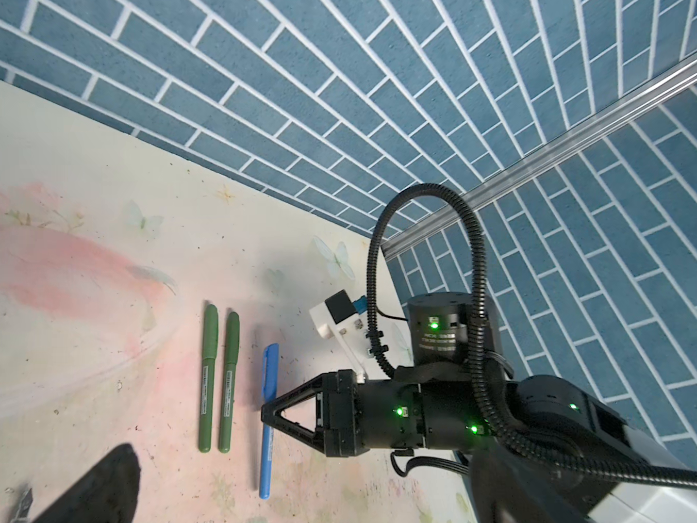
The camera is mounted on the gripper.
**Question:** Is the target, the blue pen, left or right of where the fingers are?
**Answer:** left

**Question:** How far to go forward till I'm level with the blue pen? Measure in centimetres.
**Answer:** about 23.8cm

